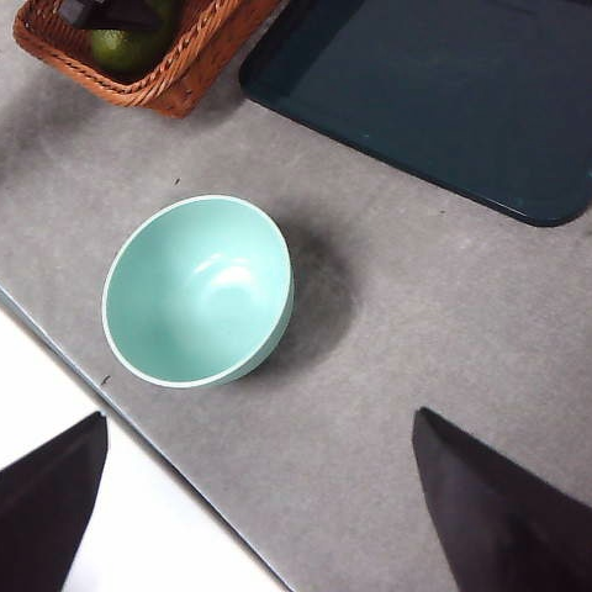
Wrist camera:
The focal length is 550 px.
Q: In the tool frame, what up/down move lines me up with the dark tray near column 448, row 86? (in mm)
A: Go 66 mm up.
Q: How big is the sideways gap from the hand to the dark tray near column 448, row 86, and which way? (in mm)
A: Should be 125 mm to the right.
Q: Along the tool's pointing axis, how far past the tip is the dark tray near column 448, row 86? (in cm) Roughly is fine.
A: Looks like 29 cm.
